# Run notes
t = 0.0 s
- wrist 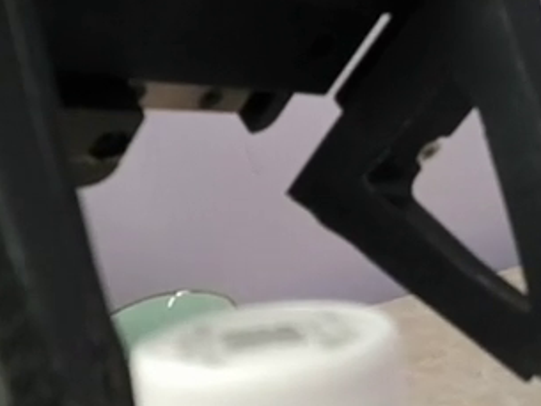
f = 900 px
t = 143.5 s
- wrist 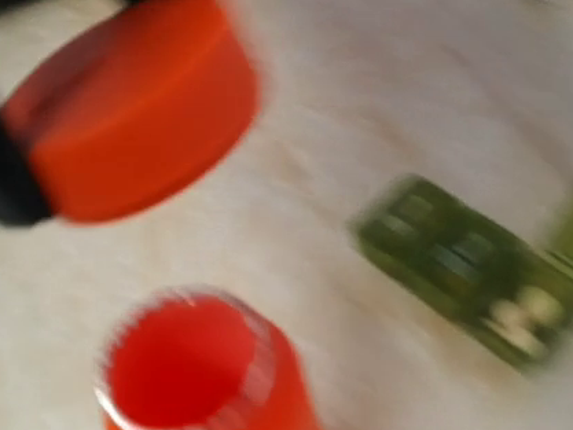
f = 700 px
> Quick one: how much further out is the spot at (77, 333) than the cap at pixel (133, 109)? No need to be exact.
About 187 millimetres.
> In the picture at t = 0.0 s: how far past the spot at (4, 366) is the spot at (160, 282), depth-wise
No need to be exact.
About 751 millimetres.
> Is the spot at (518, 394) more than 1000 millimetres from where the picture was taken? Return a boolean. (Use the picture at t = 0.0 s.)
False
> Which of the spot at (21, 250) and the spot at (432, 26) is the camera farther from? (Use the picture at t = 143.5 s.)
The spot at (432, 26).
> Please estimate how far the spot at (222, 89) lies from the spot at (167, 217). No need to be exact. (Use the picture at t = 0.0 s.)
About 641 millimetres.
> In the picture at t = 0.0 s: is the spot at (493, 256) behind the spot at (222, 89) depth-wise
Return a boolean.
True
